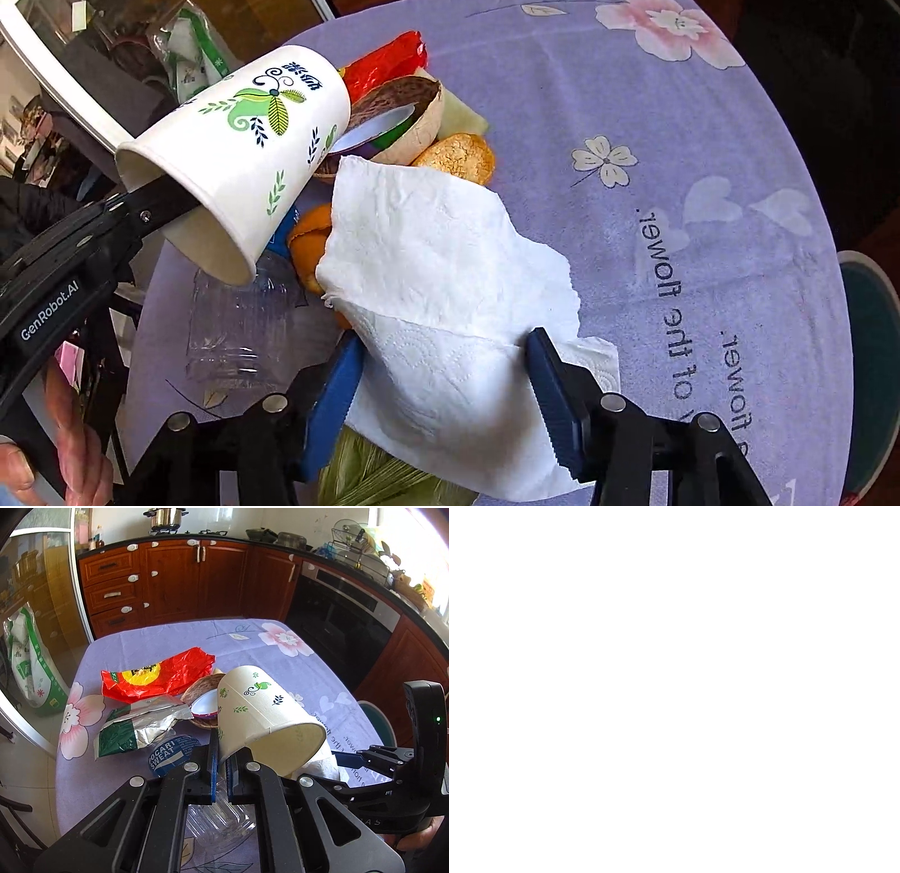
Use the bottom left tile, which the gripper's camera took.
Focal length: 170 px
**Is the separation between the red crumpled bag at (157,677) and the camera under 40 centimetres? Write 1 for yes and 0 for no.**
1

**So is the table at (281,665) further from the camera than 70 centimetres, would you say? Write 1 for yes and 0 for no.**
0

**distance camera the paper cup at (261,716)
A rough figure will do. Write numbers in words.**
ten centimetres

